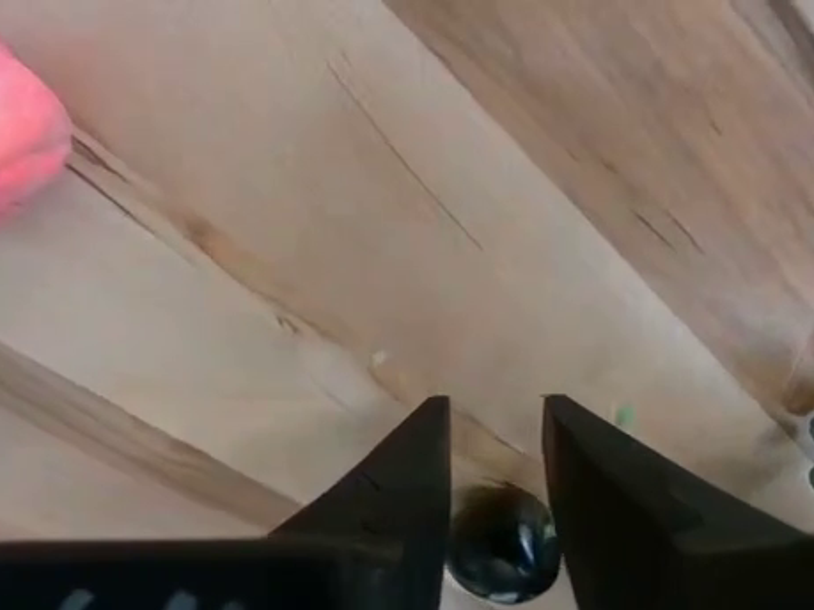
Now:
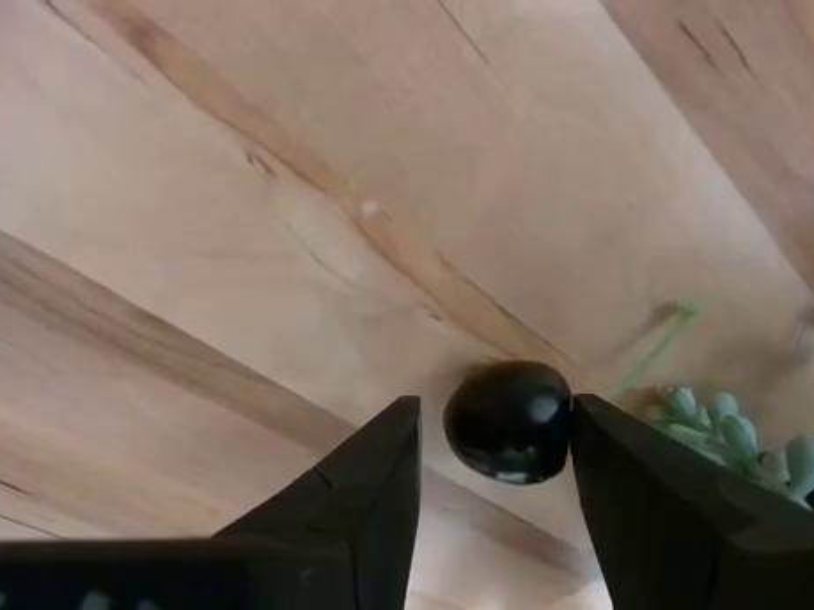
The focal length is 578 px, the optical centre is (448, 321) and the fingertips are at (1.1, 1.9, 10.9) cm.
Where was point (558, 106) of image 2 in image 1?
[538, 275]
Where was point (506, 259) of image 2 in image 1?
[498, 395]
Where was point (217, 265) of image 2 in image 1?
[246, 404]
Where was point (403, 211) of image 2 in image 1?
[407, 359]
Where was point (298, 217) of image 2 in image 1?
[319, 365]
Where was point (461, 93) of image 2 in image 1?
[456, 266]
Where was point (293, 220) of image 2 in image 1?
[314, 368]
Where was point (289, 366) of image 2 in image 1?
[305, 485]
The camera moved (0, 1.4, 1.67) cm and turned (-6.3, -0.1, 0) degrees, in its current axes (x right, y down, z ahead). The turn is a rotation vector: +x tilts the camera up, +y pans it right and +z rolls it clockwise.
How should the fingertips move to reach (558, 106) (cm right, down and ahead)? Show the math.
Match in image 1: (538, 275)
Lens distortion: small
With the camera's turn undone = (538, 275) rotated by (6.3, 0.1, 0) degrees = (540, 210)
Shift in y = 210 - 106 = 104 px
Pixels from centre = 210 - 321 = -111 px
Depth = (focal length * move down - pixels from centre * move ahead) / shift = (578 * 1.4 - (-111) * 1.67) / 104 = (809.2 - (-185.37)) / 104 = 994.57 / 104 = 9.6 cm
Right of the camera = (x - centre x) * depth / focal length = (558 - 448) * 9.6 / 578 = 1.8 cm
Down from the camera = (y - centre y) * depth / focal length = (106 - 321) * 9.6 / 578 = -3.6 cm
From the fingertips = (right, down, depth) - fingertips = (1.8, -3.6, 9.6) - (1.1, 1.9, 10.9) = (0.7, -5.5, -1.3) cm
Is that point where the fingertips would close? no
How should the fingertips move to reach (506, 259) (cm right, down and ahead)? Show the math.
Match in image 1: (498, 395)
Lens distortion: small
With the camera's turn undone = (498, 395) rotated by (6.3, 0.1, 0) degrees = (499, 331)
Shift in y = 331 - 259 = 72 px
Pixels from centre = 331 - 321 = 10 px
Depth = (focal length * move down - pixels from centre * move ahead) / shift = (578 * 1.4 - 10 * 1.67) / 72 = (809.2 - 16.7) / 72 = 792.5 / 72 = 11.0 cm
Right of the camera = (x - centre x) * depth / focal length = (506 - 448) * 11.0 / 578 = 1.1 cm
Down from the camera = (y - centre y) * depth / focal length = (259 - 321) * 11.0 / 578 = -1.2 cm
From the fingertips = (right, down, depth) - fingertips = (1.1, -1.2, 11.0) - (1.1, 1.9, 10.9) = (0.0, -3.1, 0.1) cm
Is that point where the fingertips would close? no
